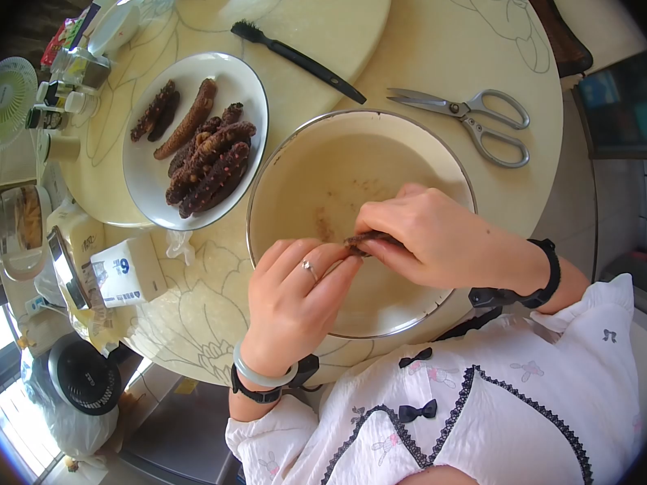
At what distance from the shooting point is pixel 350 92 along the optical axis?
0.694 feet

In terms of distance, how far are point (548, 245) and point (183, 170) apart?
35.5 centimetres

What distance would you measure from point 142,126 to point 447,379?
413 millimetres

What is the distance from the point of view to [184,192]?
0.20 metres

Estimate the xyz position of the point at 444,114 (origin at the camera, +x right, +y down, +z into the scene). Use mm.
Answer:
(144, -152, 243)

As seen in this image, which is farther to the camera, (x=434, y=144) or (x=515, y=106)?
(x=515, y=106)

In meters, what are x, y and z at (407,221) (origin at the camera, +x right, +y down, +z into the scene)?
(0.058, -0.014, 0.166)

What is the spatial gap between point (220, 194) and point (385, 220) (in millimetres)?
152

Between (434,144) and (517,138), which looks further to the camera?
(517,138)

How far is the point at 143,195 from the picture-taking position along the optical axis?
22.4 centimetres

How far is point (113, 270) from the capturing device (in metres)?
0.27

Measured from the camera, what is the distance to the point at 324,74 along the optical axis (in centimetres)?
20.8

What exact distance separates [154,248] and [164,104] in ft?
0.69

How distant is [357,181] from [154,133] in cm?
24.3

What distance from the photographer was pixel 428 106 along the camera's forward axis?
0.786 ft

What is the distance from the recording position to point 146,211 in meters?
0.22

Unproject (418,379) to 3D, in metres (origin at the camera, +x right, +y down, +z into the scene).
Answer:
(0.095, 0.138, 0.211)

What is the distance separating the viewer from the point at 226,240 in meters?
0.30

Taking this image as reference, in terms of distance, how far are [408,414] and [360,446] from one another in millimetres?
56

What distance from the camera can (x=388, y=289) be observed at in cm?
26.8
